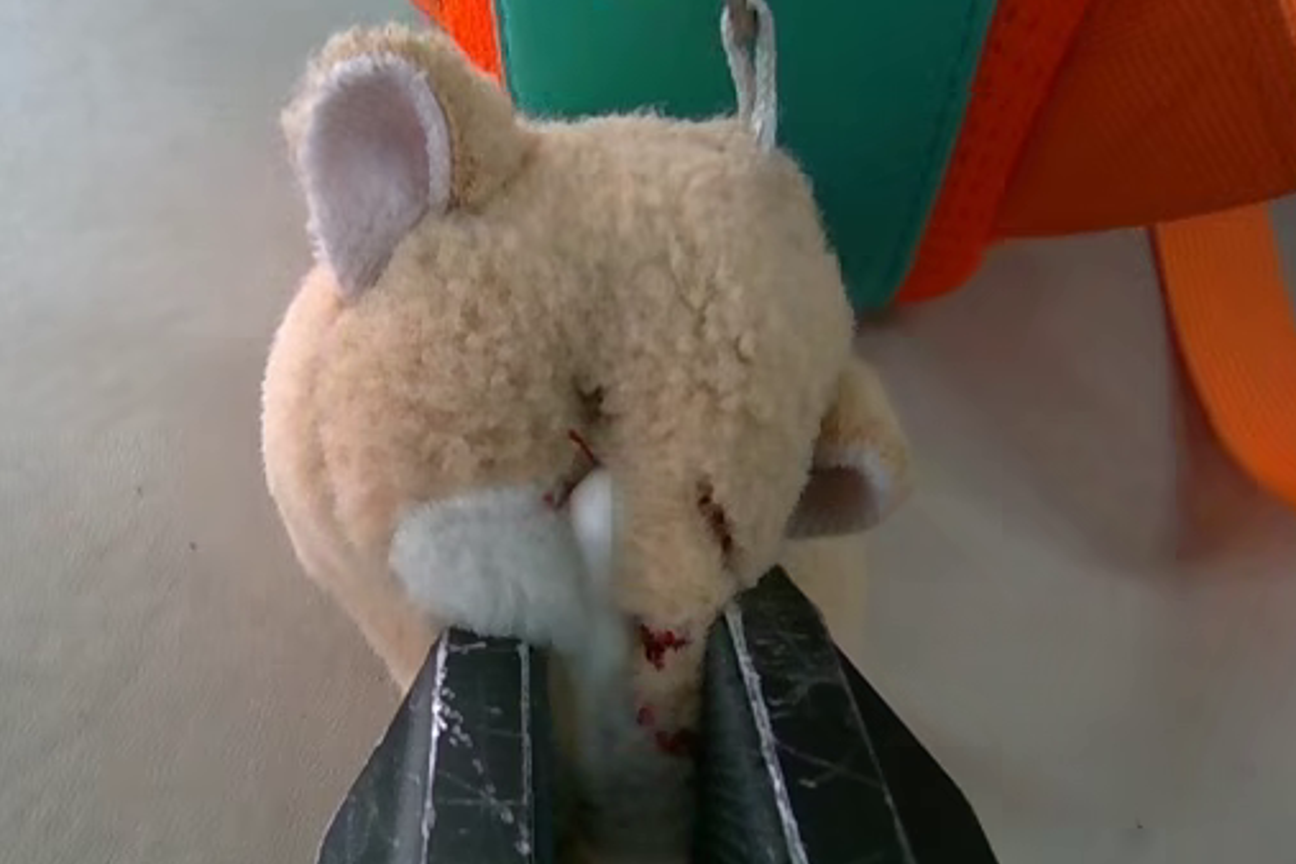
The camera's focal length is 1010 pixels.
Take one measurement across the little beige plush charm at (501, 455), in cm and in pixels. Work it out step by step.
Physical span ≈ 5.3 cm
Opposite edges: (260, 402), (852, 533)
Span in pixels = √((852 − 260)² + (533 − 402)²) = 606 px
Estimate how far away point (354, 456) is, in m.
0.078
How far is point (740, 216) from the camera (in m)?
0.075
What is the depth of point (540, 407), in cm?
7.4
